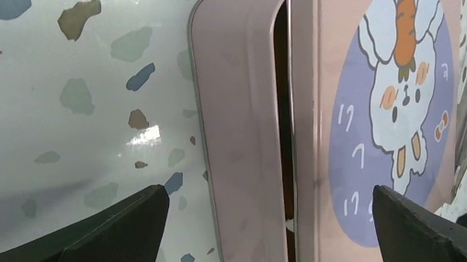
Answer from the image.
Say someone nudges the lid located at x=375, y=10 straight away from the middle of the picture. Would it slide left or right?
Right
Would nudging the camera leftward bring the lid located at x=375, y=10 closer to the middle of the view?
No
